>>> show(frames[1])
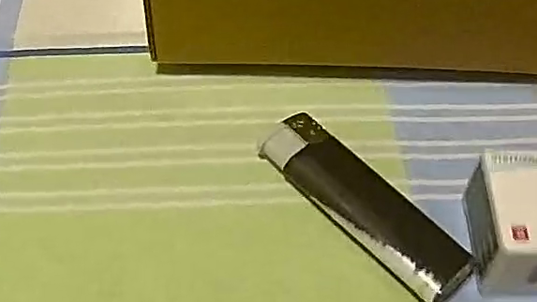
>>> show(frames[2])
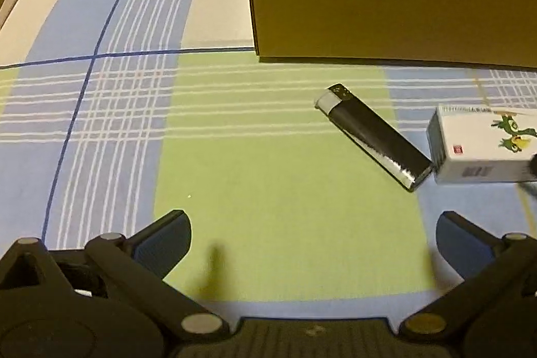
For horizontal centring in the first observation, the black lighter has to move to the left.
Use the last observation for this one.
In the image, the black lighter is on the right.
